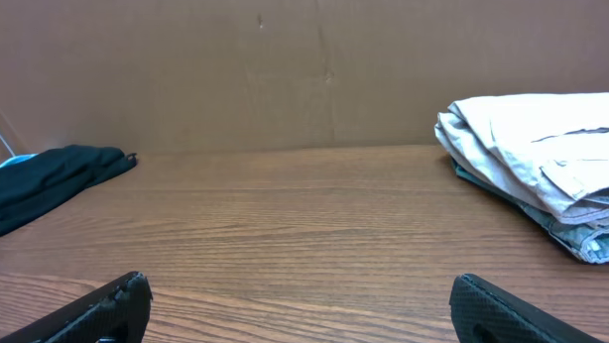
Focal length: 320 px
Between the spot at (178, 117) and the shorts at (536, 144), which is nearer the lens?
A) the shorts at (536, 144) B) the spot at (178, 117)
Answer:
A
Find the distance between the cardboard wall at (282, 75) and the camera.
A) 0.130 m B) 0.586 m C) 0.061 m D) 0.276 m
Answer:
B
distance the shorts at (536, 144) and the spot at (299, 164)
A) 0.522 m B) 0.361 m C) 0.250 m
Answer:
B
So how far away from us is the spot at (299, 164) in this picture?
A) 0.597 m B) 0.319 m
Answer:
A
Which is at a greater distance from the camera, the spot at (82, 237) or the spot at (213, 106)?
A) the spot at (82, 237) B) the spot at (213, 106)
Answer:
B
